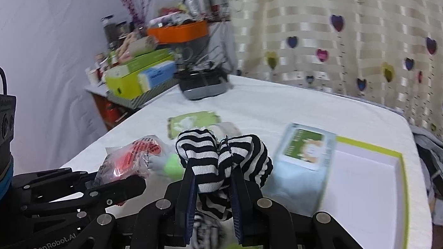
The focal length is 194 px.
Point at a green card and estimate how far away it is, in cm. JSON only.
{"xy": [193, 121], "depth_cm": 42.2}
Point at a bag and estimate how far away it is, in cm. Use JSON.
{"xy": [130, 159], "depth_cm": 14.7}
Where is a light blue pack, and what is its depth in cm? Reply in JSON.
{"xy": [297, 184], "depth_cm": 21.9}
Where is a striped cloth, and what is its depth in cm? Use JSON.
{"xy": [222, 156], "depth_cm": 11.1}
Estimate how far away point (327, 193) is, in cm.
24.3
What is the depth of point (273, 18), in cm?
61.0
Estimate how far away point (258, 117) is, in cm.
44.9
